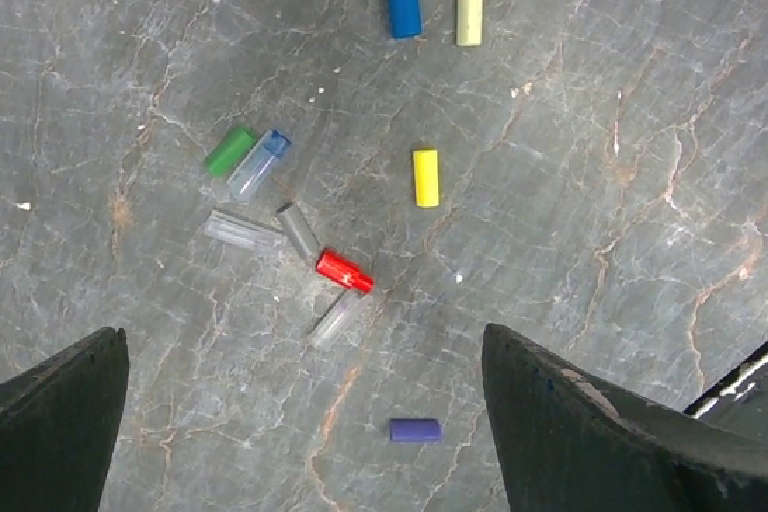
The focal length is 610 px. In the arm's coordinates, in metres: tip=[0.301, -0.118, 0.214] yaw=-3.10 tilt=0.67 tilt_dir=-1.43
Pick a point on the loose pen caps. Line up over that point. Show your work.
Loose pen caps: at (309, 239)
Going straight down, the gripper lands at: (333, 216)
Error right in the image: about -0.014 m
Error up in the image: about -0.012 m
Image right, in the arm's axes = (cos(yaw), sin(yaw)) = (cos(-3.10), sin(-3.10)) = (-0.999, -0.042)
Image up, in the arm's axes = (-sin(yaw), cos(yaw)) = (0.042, -0.999)
Move = error right * image right + error up * image up = -0.014 * (-0.999, -0.042) + (-0.012) * (0.042, -0.999) = (0.013, 0.013) m
Target = tip + move = (0.301, -0.118) + (0.013, 0.013) = (0.314, -0.105) m
Distance to move = sqrt(0.013^2 + 0.013^2) = 0.018 m
Already lined up (within 0.02 m)? 0.018 < 0.02, so yes
